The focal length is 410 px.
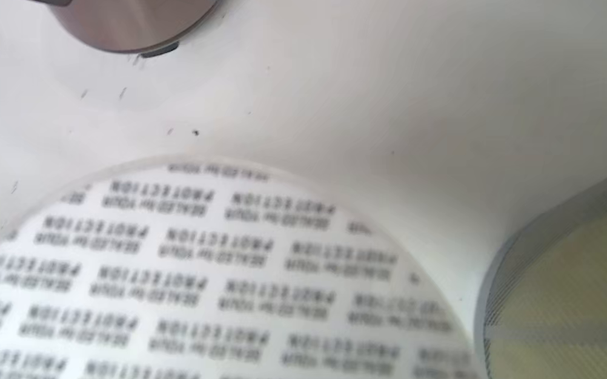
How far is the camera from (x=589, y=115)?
0.378 meters

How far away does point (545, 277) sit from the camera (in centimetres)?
26.1

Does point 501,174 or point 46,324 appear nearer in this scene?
point 46,324

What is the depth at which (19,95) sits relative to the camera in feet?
1.152

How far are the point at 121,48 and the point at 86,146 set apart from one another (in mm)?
91

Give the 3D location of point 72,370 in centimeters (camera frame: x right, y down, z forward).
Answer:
(-3.0, 2.2, 4.7)

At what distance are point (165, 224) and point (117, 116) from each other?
1.122 ft

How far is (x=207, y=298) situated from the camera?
5.4 centimetres

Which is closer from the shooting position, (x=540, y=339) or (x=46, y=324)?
(x=46, y=324)

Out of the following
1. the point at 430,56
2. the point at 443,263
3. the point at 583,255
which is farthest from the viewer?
the point at 430,56

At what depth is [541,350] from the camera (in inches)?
9.69

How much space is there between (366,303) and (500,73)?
1.205 feet

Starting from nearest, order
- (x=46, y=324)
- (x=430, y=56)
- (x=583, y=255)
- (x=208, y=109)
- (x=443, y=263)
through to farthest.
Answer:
(x=46, y=324), (x=583, y=255), (x=443, y=263), (x=208, y=109), (x=430, y=56)

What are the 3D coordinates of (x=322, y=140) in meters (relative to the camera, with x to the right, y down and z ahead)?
(0.012, -0.039, 0.359)

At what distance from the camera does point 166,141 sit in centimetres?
34.9

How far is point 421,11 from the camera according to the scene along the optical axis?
397 mm

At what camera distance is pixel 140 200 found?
55 mm

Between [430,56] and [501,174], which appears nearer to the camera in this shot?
[501,174]

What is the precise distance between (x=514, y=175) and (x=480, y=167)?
0.023m

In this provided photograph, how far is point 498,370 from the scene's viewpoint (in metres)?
0.293

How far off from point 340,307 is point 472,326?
29.8 cm

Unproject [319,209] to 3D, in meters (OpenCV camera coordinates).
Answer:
(0.002, 0.003, 0.062)

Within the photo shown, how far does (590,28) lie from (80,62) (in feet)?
1.445
